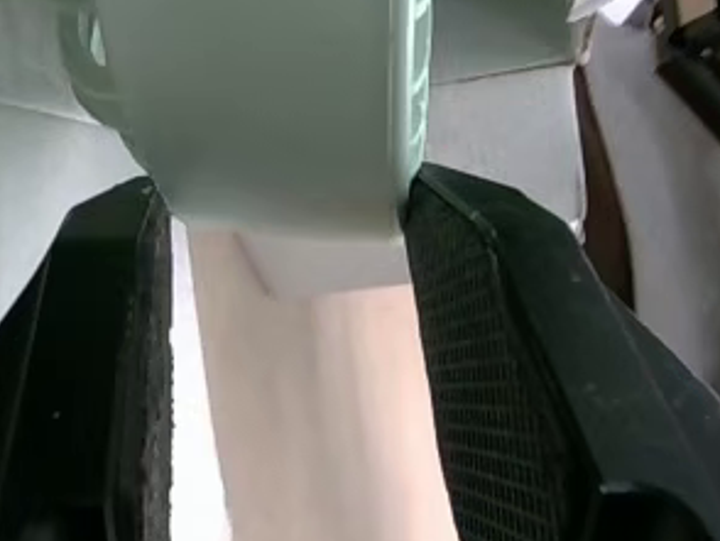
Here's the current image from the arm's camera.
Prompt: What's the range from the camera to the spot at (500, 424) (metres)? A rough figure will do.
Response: 0.07 meters

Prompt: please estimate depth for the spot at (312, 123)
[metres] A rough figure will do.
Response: 0.08 meters

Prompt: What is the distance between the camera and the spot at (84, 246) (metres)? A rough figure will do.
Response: 0.07 meters

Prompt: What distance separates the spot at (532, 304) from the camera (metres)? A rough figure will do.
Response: 0.07 meters

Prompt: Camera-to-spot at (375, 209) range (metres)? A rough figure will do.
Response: 0.09 meters

